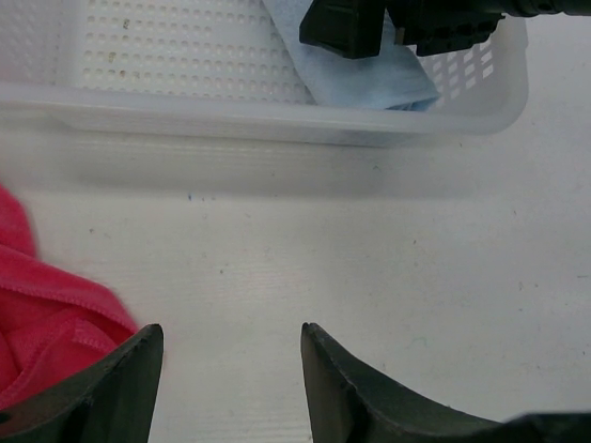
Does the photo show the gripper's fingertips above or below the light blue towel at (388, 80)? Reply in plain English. The gripper's fingertips appear below the light blue towel at (388, 80) in the photo.
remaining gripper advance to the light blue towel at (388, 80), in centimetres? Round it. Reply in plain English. Depth-wise, along the approach, the light blue towel at (388, 80) lies in front of the fingers by 20 cm.
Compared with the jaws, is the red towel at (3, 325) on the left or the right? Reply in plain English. Horizontally, the red towel at (3, 325) is offset from the gripper to the left.
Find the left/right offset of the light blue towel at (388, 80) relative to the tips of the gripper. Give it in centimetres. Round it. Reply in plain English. The lateral offset of the light blue towel at (388, 80) from the gripper fingertips is 10 cm right.
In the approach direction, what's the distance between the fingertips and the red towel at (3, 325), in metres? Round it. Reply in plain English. Along where the gripper points, the separation between its tips and the red towel at (3, 325) is 0.07 m.
